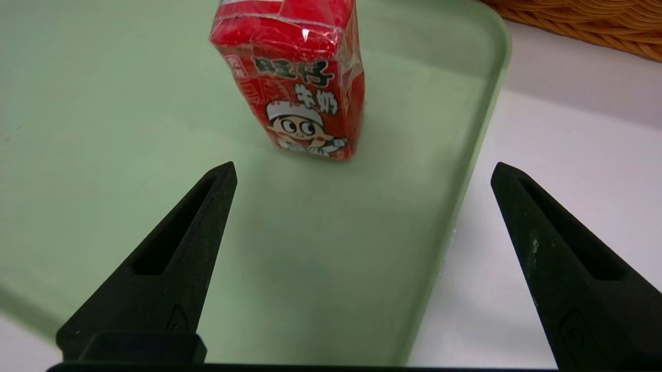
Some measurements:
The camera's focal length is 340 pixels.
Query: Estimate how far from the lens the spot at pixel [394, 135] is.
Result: 19.3 centimetres
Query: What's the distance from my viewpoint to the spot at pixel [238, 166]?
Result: 20.1 centimetres
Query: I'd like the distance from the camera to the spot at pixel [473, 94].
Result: 19.3 centimetres
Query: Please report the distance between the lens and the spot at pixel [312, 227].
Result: 18.6 centimetres
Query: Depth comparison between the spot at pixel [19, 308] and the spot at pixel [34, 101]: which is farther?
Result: the spot at pixel [34, 101]
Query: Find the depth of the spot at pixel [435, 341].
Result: 16.5 centimetres
